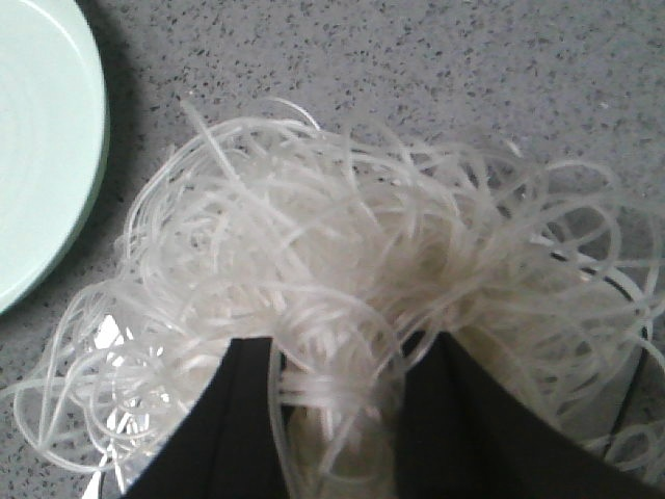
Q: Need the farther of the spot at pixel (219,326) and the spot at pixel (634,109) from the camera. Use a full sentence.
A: For the spot at pixel (219,326) versus the spot at pixel (634,109), the deeper object is the spot at pixel (634,109).
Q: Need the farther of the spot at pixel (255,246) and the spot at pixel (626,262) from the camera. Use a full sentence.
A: For the spot at pixel (255,246) versus the spot at pixel (626,262), the deeper object is the spot at pixel (626,262).
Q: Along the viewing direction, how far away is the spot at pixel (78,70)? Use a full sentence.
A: The z-distance from the camera to the spot at pixel (78,70) is 0.215 m.
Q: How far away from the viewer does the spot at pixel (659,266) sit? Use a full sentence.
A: The spot at pixel (659,266) sits 0.193 m from the camera.
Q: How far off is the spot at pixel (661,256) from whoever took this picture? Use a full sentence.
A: The range from the camera to the spot at pixel (661,256) is 0.194 m.
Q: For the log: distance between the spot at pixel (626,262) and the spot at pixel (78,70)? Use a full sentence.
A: distance from the spot at pixel (626,262) to the spot at pixel (78,70) is roughly 0.230 m
